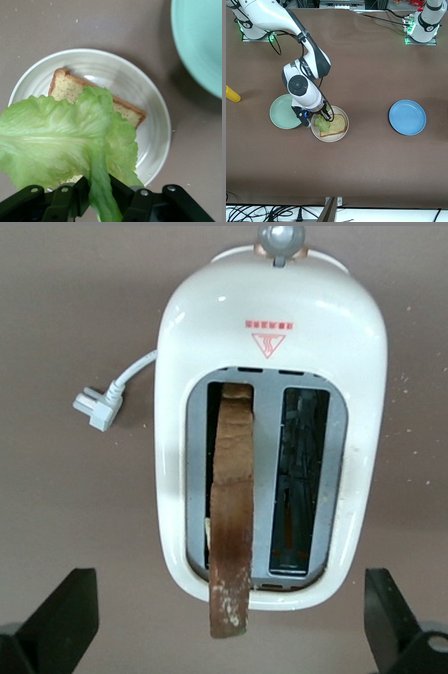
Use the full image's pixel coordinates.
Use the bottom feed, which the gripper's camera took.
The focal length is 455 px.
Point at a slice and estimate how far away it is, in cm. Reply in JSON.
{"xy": [230, 507], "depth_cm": 19.7}
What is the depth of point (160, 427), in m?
0.255
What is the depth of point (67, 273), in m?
0.381
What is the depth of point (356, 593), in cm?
49.7
